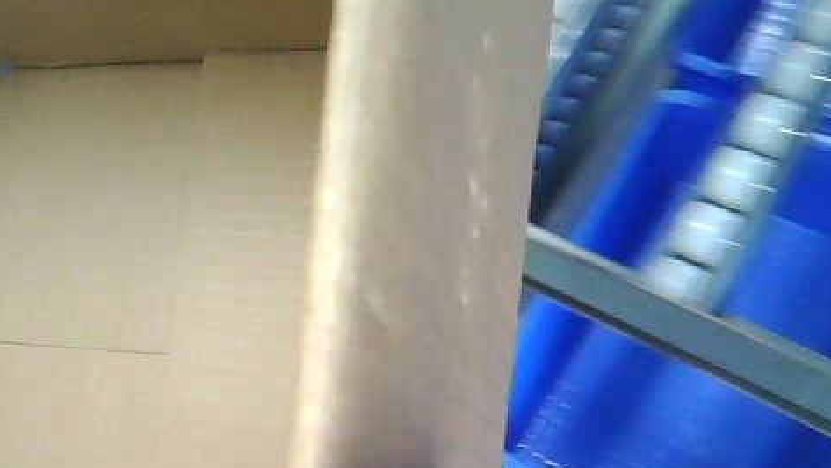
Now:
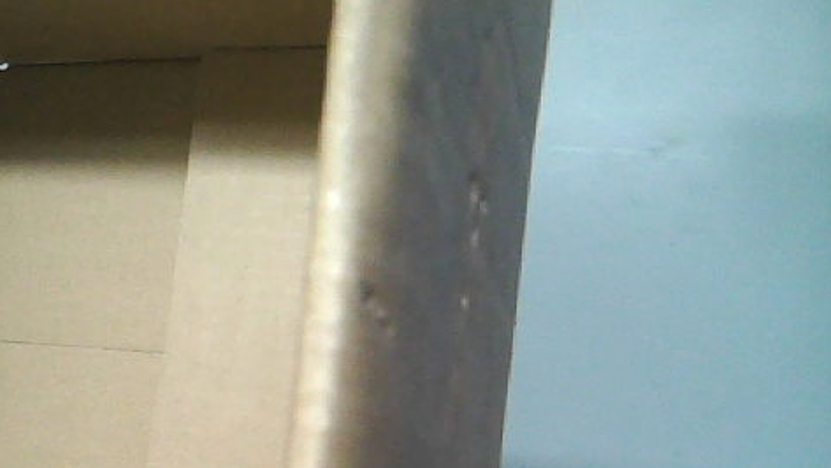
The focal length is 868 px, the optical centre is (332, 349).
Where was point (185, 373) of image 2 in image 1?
[187, 375]
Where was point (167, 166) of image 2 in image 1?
[170, 167]
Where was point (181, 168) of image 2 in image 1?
[184, 169]
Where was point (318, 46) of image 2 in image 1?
[321, 49]
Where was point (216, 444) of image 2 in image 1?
[219, 445]
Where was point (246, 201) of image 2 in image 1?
[249, 203]
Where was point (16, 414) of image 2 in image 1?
[19, 415]
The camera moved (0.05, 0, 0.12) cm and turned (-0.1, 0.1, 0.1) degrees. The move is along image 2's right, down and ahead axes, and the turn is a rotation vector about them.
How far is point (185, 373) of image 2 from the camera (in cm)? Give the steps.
Match in image 1: (187, 375)
Lens distortion: small
With the camera's turn undone = (187, 375) rotated by (0.1, -0.1, -0.1) degrees = (185, 374)
Parallax in y = 374 − 373 = 1 px, too small to triangulate
Depth by eye ≈ 34.2 cm
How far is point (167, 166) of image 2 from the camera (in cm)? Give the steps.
Match in image 1: (170, 167)
Lens distortion: small
With the camera's turn undone = (170, 167) rotated by (0.1, -0.1, -0.1) degrees = (168, 166)
Parallax in x = 168 − 167 = 1 px, too small to triangulate
Depth by eye ≈ 36.6 cm
